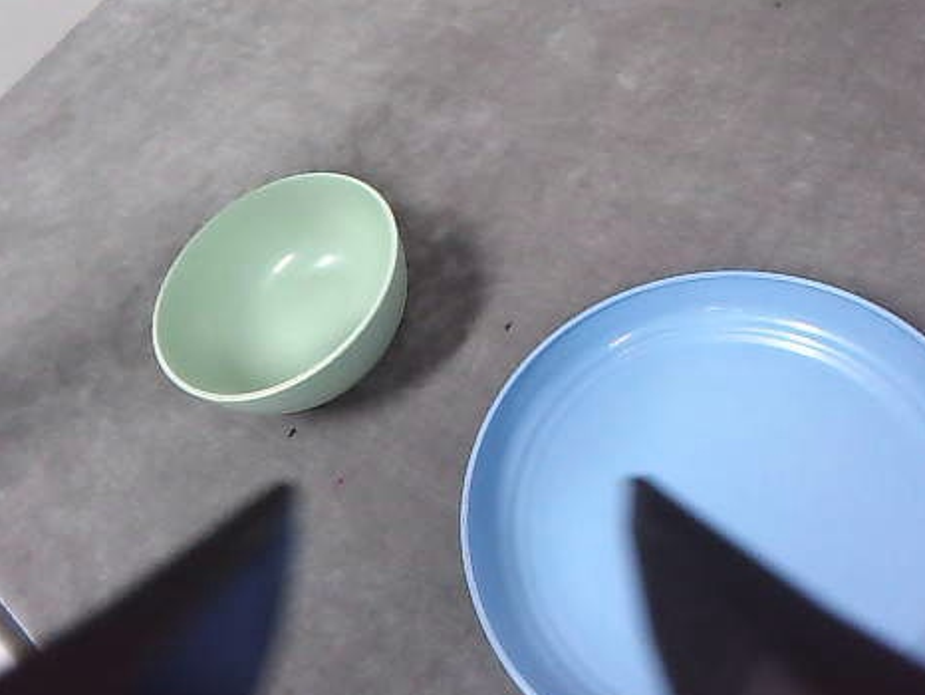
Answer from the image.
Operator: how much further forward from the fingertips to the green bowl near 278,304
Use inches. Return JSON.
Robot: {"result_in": 14.6}
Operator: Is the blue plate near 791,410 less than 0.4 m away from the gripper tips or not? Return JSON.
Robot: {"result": true}
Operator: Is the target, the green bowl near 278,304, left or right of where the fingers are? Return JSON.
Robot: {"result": "left"}
